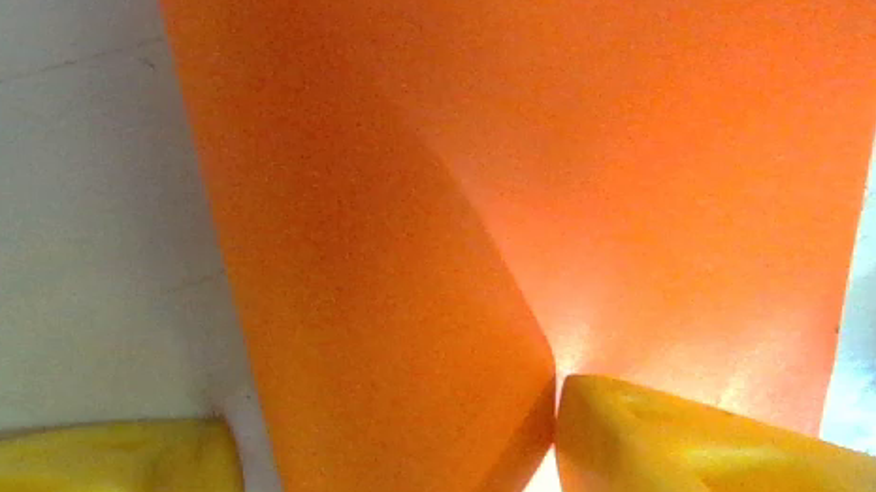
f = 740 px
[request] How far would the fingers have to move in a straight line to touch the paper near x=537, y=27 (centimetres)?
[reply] That's about 5.3 cm.
